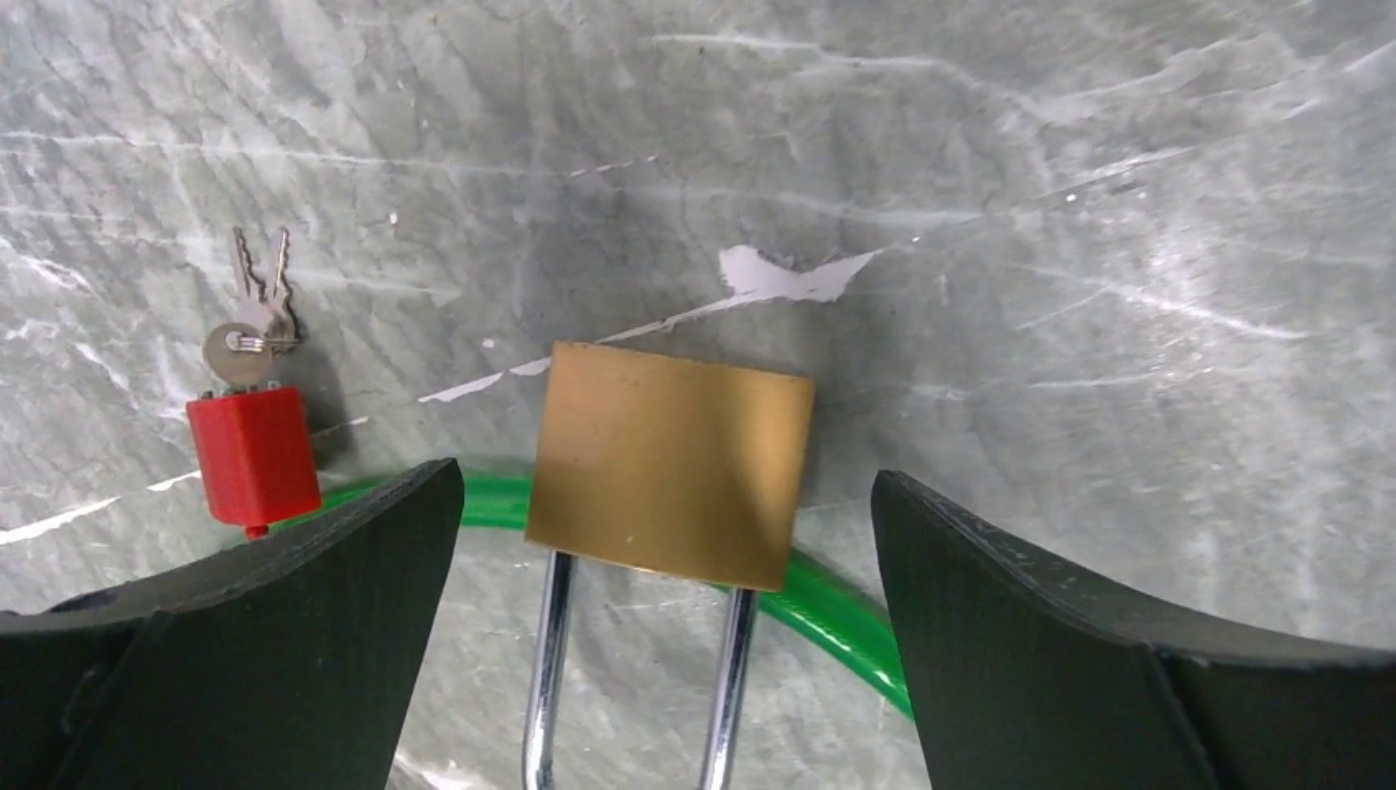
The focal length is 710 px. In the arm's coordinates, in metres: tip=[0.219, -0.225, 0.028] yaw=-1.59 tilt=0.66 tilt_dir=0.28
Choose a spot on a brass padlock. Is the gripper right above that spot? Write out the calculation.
Brass padlock: at (670, 466)
Spot straight below the gripper: (667, 482)
Gap right in the image ~ 0.002 m
Gap up in the image ~ 0.004 m
Image right, in the arm's axes = (cos(yaw), sin(yaw)) = (cos(-1.59), sin(-1.59)) = (-0.019, -1.000)
Image up, in the arm's axes = (-sin(yaw), cos(yaw)) = (1.000, -0.019)
Move = gap right * image right + gap up * image up = 0.002 * (-0.019, -1.000) + 0.004 * (1.000, -0.019) = (0.004, -0.002) m
Target = tip + move = (0.219, -0.225) + (0.004, -0.002) = (0.223, -0.227) m
Length of the move = sqrt(0.004**2 + (-0.002)**2) = 0.004 m
Lined up (within 0.02 m)? 0.004 < 0.02, so yes
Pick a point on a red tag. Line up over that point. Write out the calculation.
Red tag: at (251, 448)
Spot straight below the gripper: (667, 482)
Gap right in the image ~ -0.096 m
Gap up in the image ~ 0.002 m
Image right, in the arm's axes = (cos(yaw), sin(yaw)) = (cos(-1.59), sin(-1.59)) = (-0.019, -1.000)
Image up, in the arm's axes = (-sin(yaw), cos(yaw)) = (1.000, -0.019)
Move = gap right * image right + gap up * image up = -0.096 * (-0.019, -1.000) + 0.002 * (1.000, -0.019) = (0.004, 0.096) m
Target = tip + move = (0.219, -0.225) + (0.004, 0.096) = (0.223, -0.129) m
Length of the move = sqrt(0.004**2 + 0.096**2) = 0.096 m
Lined up already (within 0.02 m)? 0.096 >= 0.02, so no
